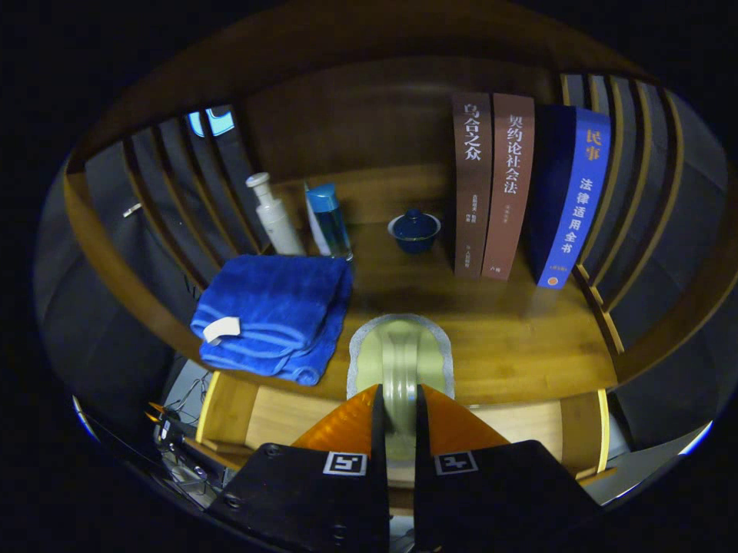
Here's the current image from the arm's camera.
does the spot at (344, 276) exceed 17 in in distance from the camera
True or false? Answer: false
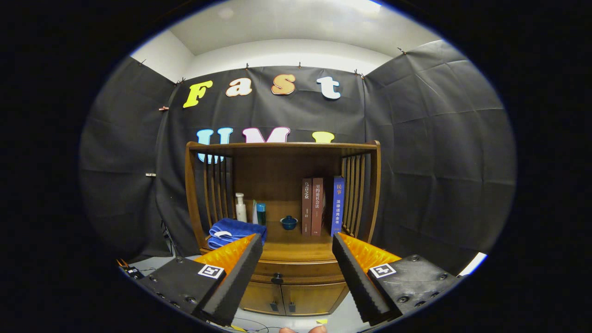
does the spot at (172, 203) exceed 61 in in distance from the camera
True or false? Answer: false
